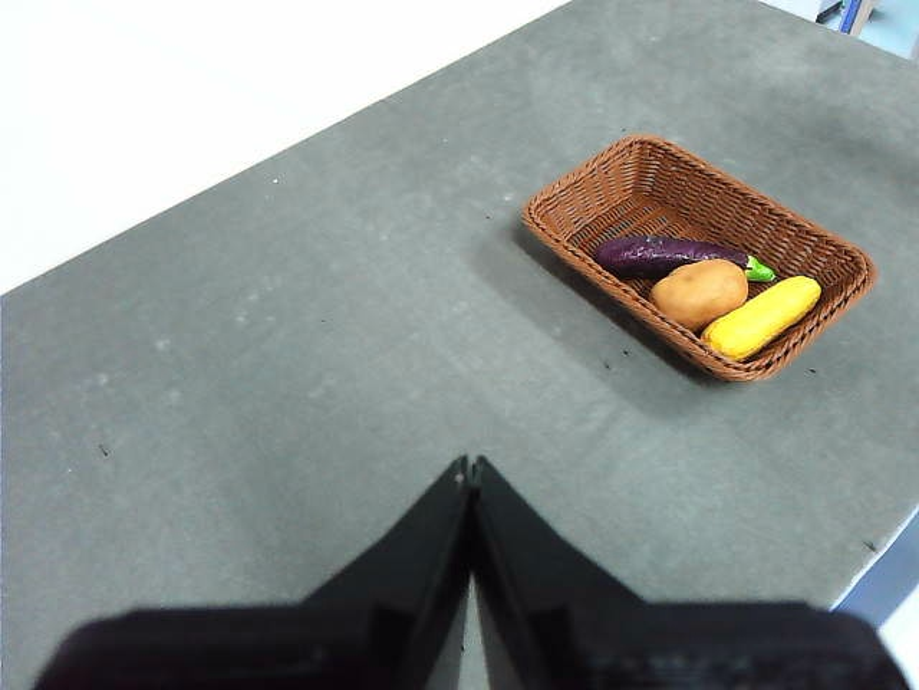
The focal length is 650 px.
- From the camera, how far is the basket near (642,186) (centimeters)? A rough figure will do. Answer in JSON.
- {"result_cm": 74}
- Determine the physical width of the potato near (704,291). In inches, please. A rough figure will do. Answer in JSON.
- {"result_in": 3}
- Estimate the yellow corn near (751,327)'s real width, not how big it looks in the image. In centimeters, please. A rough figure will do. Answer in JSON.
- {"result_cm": 4}
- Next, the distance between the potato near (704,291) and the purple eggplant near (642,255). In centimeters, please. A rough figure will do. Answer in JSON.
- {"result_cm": 8}
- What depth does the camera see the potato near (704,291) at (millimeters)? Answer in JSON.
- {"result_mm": 585}
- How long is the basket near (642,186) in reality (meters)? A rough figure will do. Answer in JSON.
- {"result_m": 0.29}
